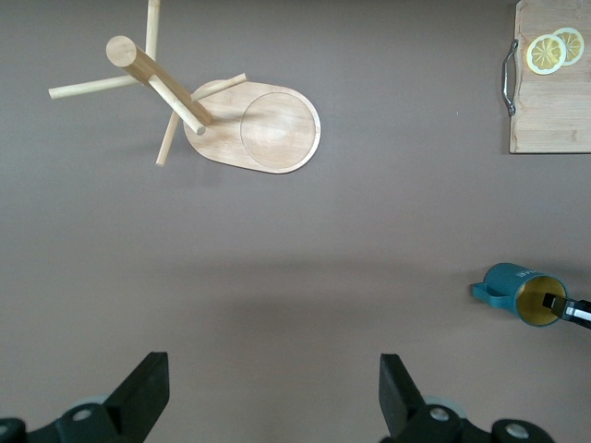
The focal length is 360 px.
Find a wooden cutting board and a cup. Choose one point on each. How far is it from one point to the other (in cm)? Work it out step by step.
Wooden cutting board: at (550, 122), depth ≈ 57.0 cm
Cup: at (513, 288), depth ≈ 52.8 cm
Difference across the image ≈ 27.3 cm
Depth difference = 57.0 - 52.8 = 4.2 cm
Straight-line distance = √(difference across the image² + depth difference²) = √(27.3² + 4.2²) = 27.6 cm
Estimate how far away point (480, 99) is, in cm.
58.0
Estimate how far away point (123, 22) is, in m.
0.553
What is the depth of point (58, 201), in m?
0.579
